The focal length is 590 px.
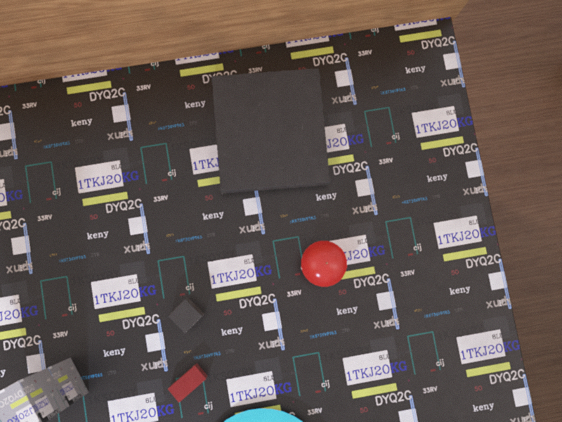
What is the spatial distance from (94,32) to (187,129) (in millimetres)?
215

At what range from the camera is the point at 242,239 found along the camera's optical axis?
973mm

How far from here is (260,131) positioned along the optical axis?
3.167 feet

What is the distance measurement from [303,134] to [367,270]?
9.74 inches

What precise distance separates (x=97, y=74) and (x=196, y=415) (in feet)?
1.92

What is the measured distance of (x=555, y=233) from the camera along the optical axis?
1.83 meters

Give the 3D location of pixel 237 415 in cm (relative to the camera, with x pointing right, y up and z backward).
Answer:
(-6.8, -32.1, -92.6)

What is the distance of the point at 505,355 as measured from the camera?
0.97m

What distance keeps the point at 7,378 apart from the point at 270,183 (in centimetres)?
52.0

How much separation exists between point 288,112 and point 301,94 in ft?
0.12

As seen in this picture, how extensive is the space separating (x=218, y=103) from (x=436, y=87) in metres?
0.38

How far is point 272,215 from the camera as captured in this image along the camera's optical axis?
38.54 inches

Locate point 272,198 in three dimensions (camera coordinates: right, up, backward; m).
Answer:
(-0.013, 0.020, -0.982)

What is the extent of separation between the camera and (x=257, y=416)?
929 millimetres

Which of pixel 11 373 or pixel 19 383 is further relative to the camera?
pixel 11 373

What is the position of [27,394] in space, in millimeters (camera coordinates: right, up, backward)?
(-320, -231, -743)

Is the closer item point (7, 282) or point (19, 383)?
point (19, 383)

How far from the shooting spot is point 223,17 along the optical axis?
0.88 meters

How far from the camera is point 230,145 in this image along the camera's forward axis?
0.96 m

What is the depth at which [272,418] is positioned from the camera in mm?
931

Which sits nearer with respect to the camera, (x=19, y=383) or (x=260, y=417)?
(x=19, y=383)
